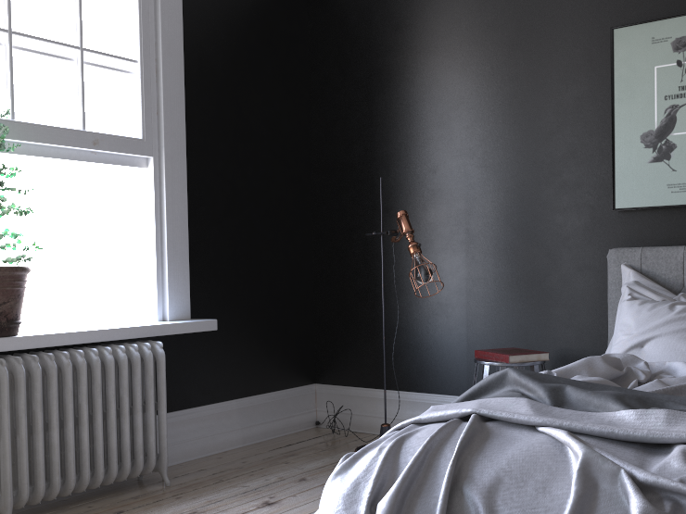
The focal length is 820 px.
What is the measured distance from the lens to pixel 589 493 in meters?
2.26

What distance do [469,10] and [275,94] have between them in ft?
4.88

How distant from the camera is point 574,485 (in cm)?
227

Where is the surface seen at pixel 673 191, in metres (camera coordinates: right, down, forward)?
(1.87, -0.37, 4.68)

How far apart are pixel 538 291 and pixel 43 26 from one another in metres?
3.27

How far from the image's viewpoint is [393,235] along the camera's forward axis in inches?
197

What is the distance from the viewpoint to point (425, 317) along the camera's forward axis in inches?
225

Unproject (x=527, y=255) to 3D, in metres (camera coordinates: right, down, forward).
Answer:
(1.18, -0.01, 5.26)

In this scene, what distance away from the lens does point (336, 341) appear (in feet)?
20.2

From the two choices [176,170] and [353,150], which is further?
[353,150]

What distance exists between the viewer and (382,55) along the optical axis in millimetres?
5924

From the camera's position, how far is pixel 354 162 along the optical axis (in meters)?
6.07

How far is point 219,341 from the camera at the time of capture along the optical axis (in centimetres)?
549

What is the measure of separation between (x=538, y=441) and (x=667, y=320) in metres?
1.83

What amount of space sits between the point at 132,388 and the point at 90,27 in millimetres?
2025

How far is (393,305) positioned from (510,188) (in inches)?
46.9

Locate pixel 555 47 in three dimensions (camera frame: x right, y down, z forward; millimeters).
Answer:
(1316, -1293, 5153)

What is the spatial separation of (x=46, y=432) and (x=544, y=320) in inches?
119

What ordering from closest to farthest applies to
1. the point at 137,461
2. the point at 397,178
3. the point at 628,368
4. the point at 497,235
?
the point at 628,368 < the point at 137,461 < the point at 497,235 < the point at 397,178

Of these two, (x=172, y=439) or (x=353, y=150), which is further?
(x=353, y=150)

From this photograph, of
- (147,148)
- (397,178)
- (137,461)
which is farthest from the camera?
(397,178)

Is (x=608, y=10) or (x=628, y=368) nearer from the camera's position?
(x=628, y=368)

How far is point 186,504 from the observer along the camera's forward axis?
4218 mm
